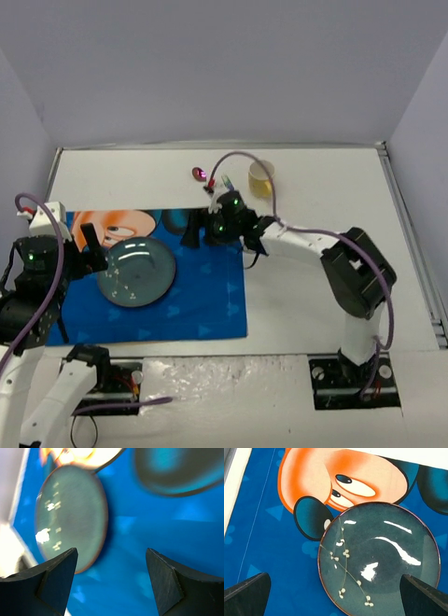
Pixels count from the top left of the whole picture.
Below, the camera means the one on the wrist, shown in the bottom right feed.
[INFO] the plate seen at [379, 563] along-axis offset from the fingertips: 155 millimeters
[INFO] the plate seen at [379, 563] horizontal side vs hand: right
